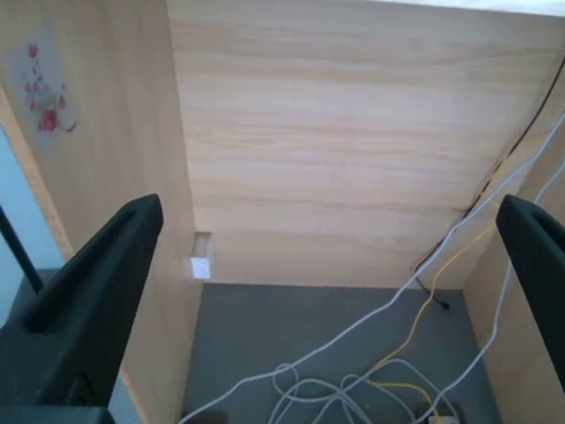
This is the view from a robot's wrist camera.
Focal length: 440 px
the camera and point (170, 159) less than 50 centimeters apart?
no

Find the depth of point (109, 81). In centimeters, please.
Point (109, 81) is at a depth of 48.6 centimeters.

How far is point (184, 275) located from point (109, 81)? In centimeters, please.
The segment joining point (184, 275) and point (109, 81) has a length of 52.7 centimeters.

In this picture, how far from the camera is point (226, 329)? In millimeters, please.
Along the camera's viewing axis, point (226, 329) is 1095 millimeters out.

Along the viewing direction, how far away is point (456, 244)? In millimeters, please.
The range from the camera to point (456, 244) is 1091 millimeters.

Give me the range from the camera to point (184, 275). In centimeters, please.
Point (184, 275) has a depth from the camera of 93.9 centimeters.

